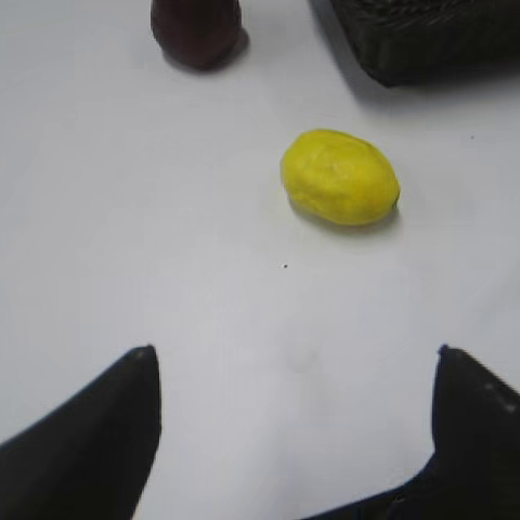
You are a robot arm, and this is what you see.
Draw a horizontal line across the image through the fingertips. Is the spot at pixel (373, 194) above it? yes
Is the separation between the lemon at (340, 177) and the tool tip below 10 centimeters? no
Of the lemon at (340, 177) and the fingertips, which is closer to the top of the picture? the lemon at (340, 177)
